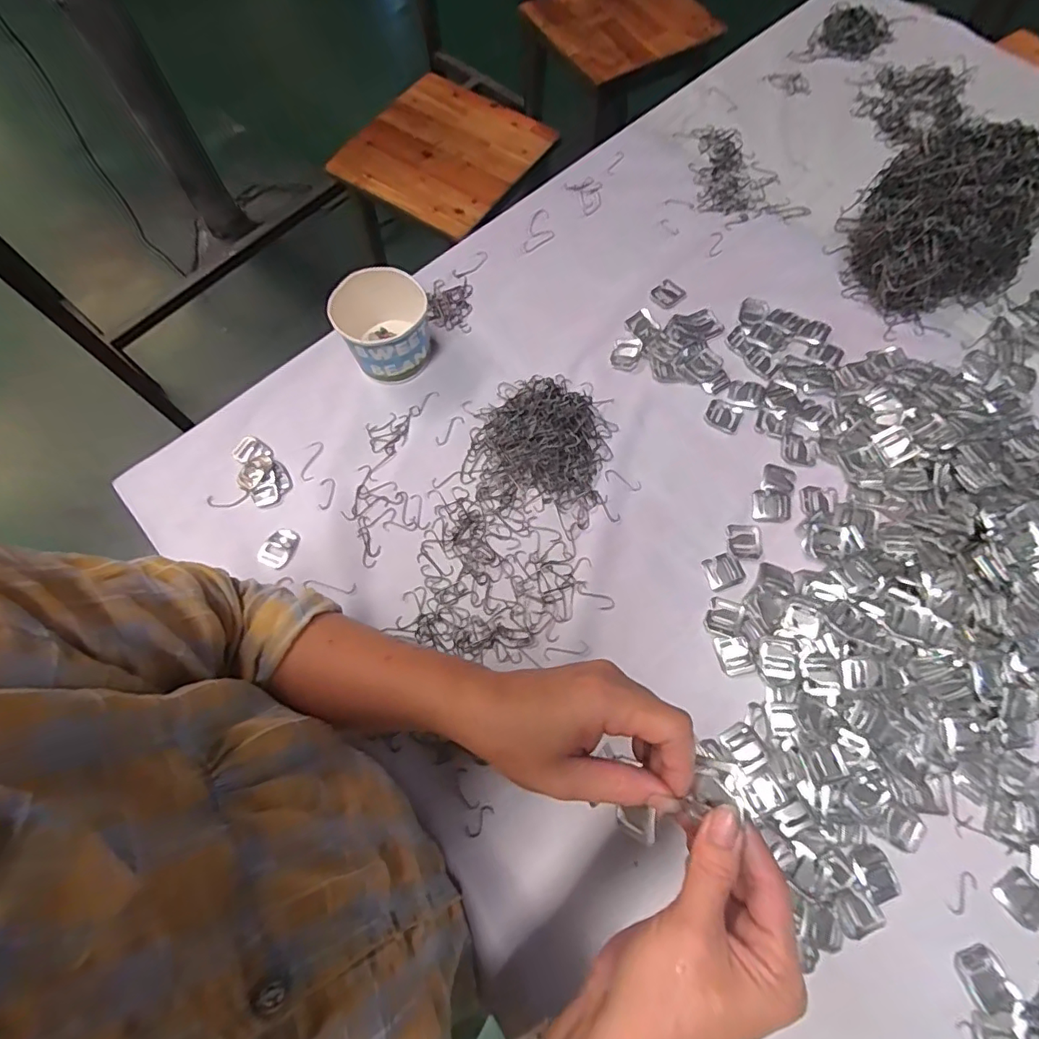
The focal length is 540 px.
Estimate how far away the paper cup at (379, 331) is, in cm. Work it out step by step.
Edge pixels: (380, 266), (381, 382)
Real size ~ 11.9 cm
Size in the image = sqrt((381 - 380)**2 + (382 - 266)**2) = 116 px
Distance = focal length * real size / size in the image = 540 * 11.9 / 116 = 55.4 cm
